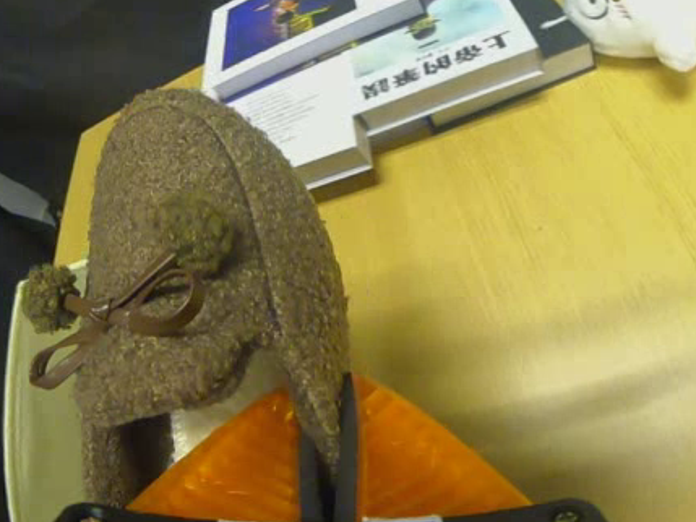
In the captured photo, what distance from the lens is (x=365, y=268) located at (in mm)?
429

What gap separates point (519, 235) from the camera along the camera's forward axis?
0.384 metres

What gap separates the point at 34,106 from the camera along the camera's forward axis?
0.769 m

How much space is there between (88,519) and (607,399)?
327 millimetres

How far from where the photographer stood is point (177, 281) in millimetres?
142

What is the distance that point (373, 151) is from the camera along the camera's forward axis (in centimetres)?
46.6

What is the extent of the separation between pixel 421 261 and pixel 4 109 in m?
0.800

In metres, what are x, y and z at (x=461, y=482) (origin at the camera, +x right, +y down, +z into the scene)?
(0.022, 0.052, 0.097)

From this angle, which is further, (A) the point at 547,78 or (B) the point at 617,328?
(A) the point at 547,78

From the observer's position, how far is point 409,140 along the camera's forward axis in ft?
1.491

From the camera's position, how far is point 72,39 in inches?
26.43

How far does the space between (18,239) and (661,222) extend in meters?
1.039

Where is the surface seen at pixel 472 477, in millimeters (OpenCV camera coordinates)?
(25, 51, 98)

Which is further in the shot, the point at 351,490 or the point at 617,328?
the point at 617,328

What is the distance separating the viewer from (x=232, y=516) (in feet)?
0.287

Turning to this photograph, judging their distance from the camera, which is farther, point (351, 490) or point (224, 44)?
point (224, 44)

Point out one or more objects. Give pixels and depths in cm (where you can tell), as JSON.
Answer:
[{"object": "thin brown bow", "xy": [120, 318]}, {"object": "box", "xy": [26, 414], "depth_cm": 31.2}, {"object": "shoe", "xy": [210, 269], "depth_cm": 14.0}]

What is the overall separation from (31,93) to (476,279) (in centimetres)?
79.5
